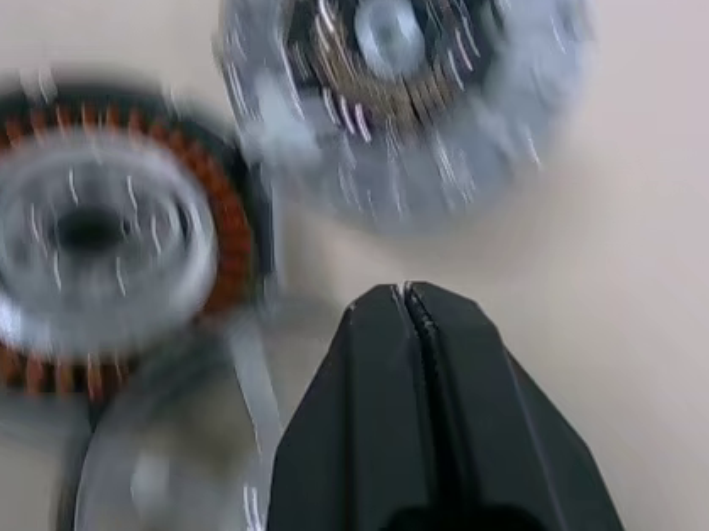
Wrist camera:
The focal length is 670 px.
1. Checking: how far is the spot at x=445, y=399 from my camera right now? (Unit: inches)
2.7 inches.
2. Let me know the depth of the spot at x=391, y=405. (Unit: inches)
2.7 inches.
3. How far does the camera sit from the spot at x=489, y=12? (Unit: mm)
147 millimetres.
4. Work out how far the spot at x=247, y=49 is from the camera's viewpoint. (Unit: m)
0.171 metres.
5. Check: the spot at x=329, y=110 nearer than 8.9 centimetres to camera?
No.
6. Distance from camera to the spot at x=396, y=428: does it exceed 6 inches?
No.
